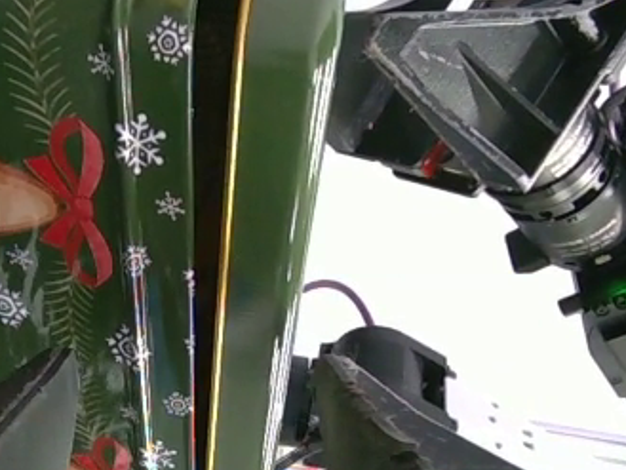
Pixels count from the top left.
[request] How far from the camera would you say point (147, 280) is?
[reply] Approximately 14.0 centimeters.
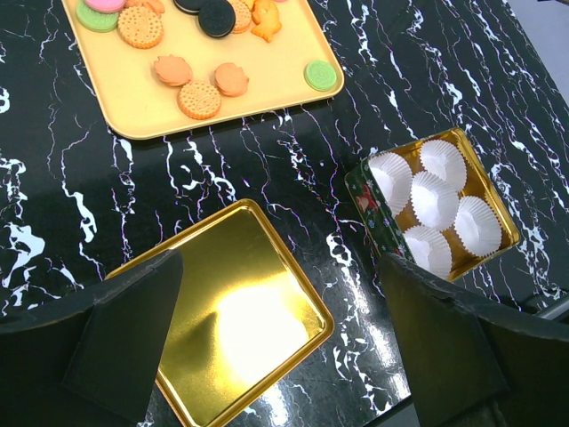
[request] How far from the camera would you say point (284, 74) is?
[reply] Approximately 45.6 centimeters.
